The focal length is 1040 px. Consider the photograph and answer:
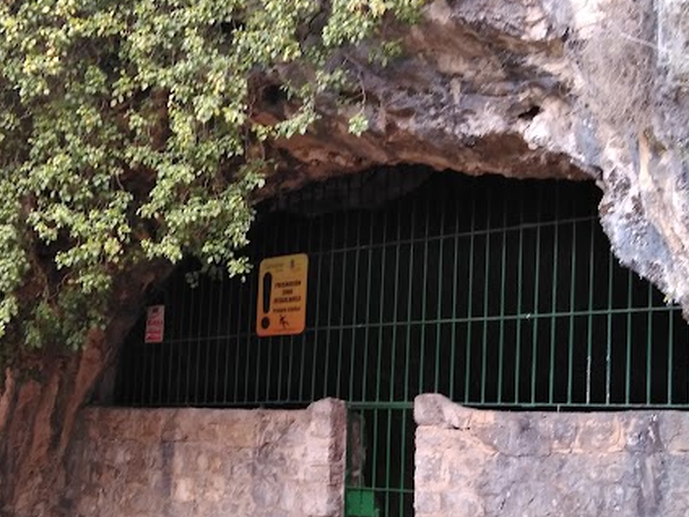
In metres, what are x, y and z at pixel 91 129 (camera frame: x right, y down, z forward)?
(-1.66, -0.85, 6.79)

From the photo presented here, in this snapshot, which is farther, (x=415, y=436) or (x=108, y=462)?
(x=108, y=462)

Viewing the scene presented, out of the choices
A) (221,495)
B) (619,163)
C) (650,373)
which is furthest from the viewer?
(221,495)

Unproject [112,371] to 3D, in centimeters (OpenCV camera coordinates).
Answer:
(-226, 110, 1001)

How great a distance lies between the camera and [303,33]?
6448mm

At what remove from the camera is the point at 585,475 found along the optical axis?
6.48 metres

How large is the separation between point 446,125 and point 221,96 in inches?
54.9

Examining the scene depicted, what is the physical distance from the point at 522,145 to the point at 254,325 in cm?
325

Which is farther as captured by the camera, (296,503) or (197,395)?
(197,395)

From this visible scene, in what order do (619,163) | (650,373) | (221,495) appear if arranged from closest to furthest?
(619,163), (650,373), (221,495)

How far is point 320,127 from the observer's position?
713cm

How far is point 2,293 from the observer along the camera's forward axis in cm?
726

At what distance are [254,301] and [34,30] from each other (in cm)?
324

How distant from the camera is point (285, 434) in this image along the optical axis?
7.80 metres

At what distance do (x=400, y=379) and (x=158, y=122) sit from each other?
2.65 metres

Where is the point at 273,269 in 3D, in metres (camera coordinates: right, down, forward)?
(-0.60, 0.09, 8.83)

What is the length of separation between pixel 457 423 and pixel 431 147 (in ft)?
5.88

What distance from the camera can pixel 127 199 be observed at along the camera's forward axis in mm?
6758

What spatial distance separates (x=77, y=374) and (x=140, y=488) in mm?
1416

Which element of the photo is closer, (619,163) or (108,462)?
(619,163)

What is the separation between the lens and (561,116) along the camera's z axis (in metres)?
6.17

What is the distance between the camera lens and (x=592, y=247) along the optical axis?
720cm

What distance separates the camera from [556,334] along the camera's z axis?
7.37m
